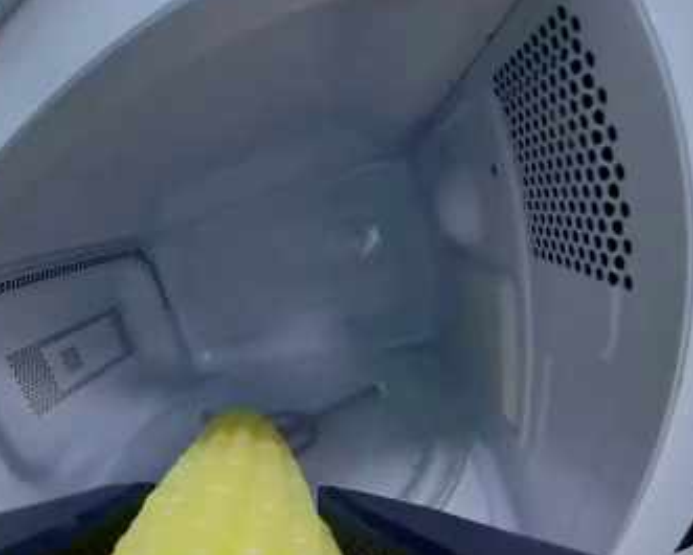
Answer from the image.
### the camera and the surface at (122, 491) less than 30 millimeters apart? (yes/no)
no

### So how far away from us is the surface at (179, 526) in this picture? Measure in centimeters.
Approximately 5.1 centimeters.

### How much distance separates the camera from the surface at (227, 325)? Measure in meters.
Estimated at 0.347 meters.

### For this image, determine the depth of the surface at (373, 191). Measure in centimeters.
30.8 centimeters.

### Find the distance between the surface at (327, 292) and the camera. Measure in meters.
Close to 0.333 meters.

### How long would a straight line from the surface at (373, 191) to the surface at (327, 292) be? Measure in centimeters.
They're about 10.8 centimeters apart.

